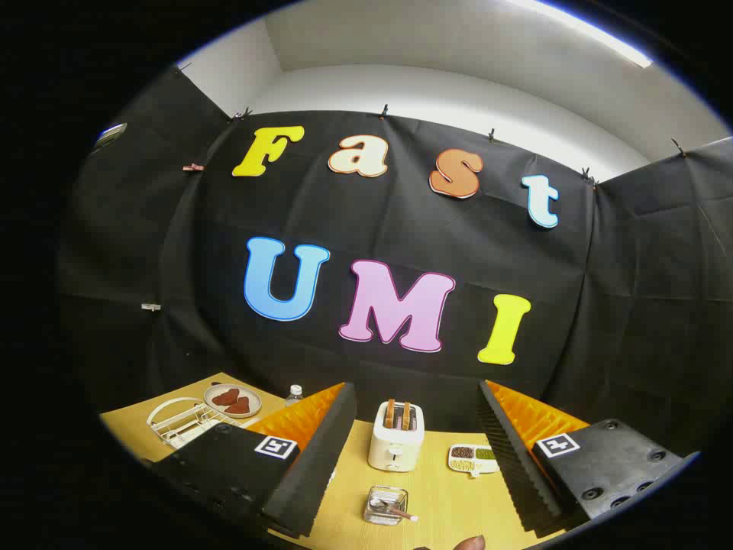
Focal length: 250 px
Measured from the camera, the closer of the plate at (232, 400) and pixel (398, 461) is pixel (398, 461).
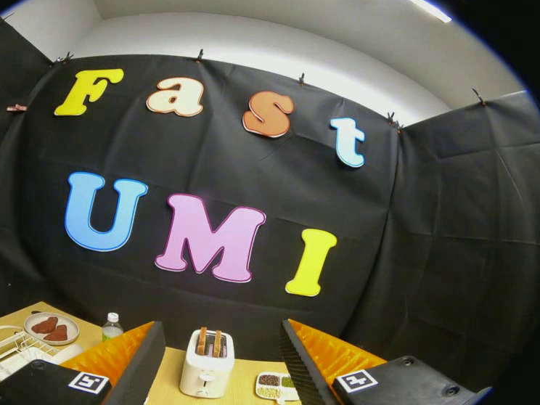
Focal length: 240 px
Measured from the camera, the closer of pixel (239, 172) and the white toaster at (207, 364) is the white toaster at (207, 364).
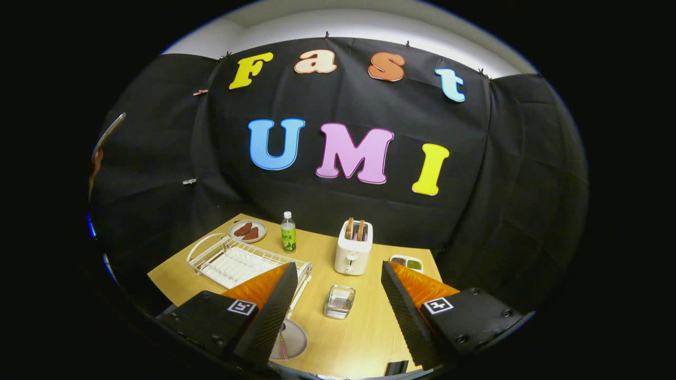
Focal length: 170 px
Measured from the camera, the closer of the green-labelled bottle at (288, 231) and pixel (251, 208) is the green-labelled bottle at (288, 231).
